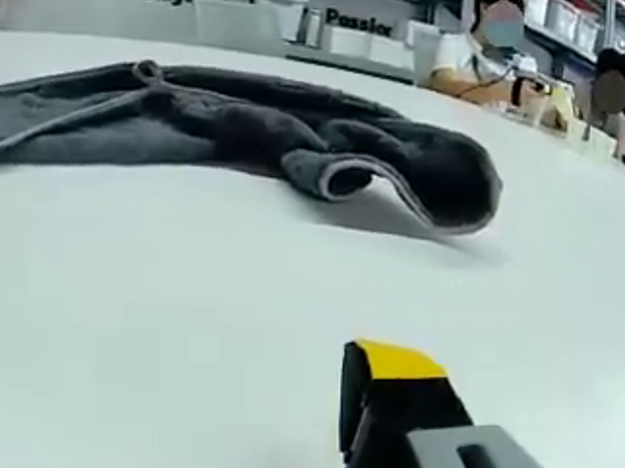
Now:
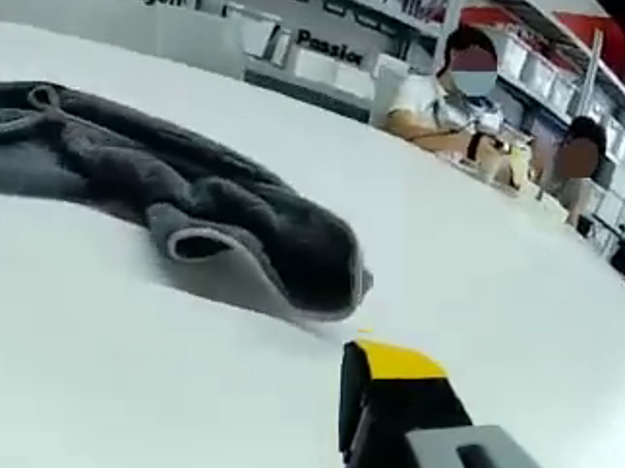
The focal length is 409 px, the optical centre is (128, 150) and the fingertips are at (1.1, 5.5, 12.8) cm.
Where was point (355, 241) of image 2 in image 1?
[483, 150]
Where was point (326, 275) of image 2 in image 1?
[458, 191]
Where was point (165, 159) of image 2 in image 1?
[283, 111]
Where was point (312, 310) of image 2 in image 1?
[453, 225]
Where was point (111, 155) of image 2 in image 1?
[235, 111]
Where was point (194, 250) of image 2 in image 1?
[344, 184]
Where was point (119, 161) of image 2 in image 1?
[243, 116]
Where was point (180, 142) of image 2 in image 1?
[297, 93]
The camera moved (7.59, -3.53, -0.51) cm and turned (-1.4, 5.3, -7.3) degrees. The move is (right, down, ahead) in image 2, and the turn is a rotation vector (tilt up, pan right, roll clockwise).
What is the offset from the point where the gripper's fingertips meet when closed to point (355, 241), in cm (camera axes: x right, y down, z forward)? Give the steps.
Same point in image 1: (483, 150)
Lens distortion: too large to triangulate
Depth ≈ 23.3 cm
Right of the camera ≈ 14.8 cm
Down from the camera ≈ 5.9 cm
Offset = (right, down, depth) - fingertips = (14.8, 5.9, 23.3) - (1.1, 5.5, 12.8) = (13.7, 0.4, 10.5) cm
Between the fingers? no
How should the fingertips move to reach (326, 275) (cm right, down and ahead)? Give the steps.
Same point in image 1: (458, 191)
Lens distortion: too large to triangulate
Depth ≈ 24.8 cm
Right of the camera ≈ 13.5 cm
Down from the camera ≈ 8.6 cm
Offset = (right, down, depth) - fingertips = (13.5, 8.6, 24.8) - (1.1, 5.5, 12.8) = (12.4, 3.1, 12.0) cm
Between the fingers? no
